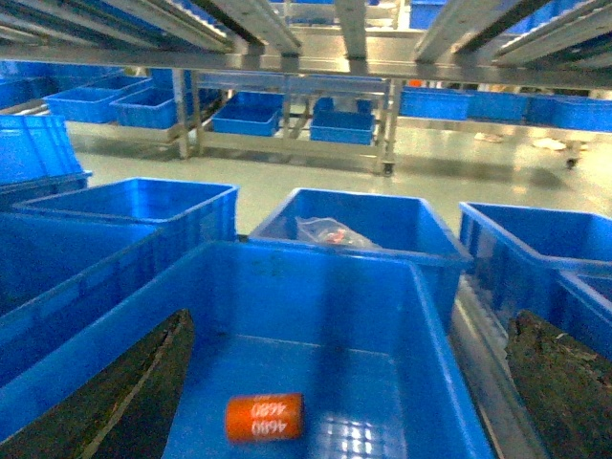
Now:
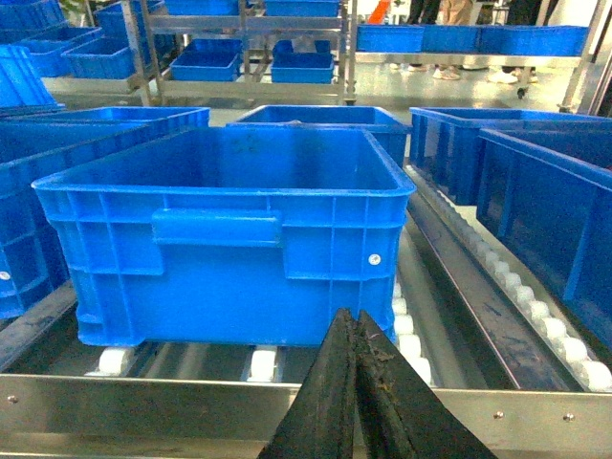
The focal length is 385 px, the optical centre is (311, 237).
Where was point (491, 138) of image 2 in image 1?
[578, 293]
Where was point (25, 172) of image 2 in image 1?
out of view
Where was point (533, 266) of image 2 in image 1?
out of view
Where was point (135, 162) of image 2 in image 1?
[117, 330]
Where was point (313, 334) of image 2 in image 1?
out of view
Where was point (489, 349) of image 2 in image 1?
out of view
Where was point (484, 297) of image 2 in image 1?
out of view
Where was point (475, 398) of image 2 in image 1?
out of view
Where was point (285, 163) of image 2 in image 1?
[313, 292]
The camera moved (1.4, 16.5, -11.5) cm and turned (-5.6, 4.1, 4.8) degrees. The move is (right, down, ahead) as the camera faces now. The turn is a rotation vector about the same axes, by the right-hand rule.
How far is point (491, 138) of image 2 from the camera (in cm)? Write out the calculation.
Match in image 1: (578, 293)
Lens distortion: small
With the camera's turn undone = (578, 293) rotated by (5.6, -4.1, -4.8) degrees = (540, 233)
Shift in y = 233 − 138 = 95 px
Pixels from centre = 233 − 237 = -4 px
Depth = (focal length × move down − pixels from centre × move ahead) ÷ shift = (385 × 16.5 − (-4) × (-11.5)) ÷ 95 = (6352.5 − 46) ÷ 95 = 6306.5 ÷ 95 = 66.4 cm
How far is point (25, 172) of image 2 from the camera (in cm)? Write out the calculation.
Match in image 1: out of view, so can't triangulate
Depth ≈ 40.2 cm
